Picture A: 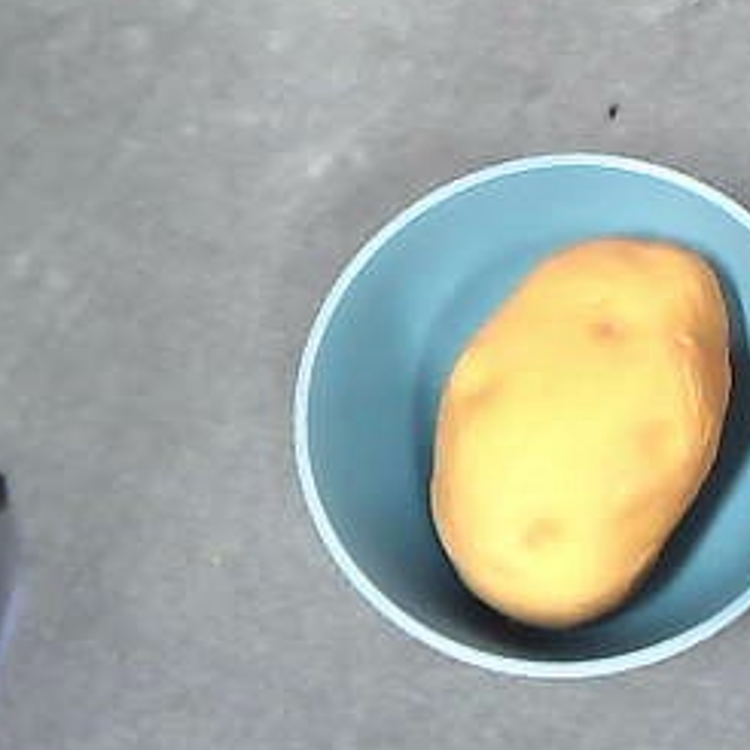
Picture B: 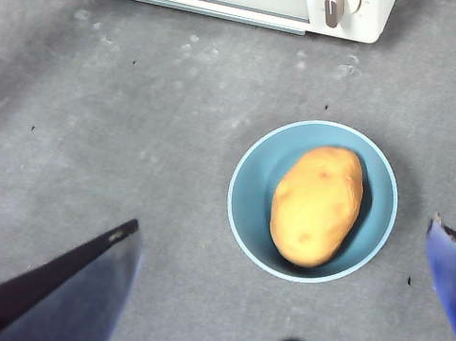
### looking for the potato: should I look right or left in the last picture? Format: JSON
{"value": "right"}

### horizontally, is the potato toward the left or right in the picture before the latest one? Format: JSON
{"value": "right"}

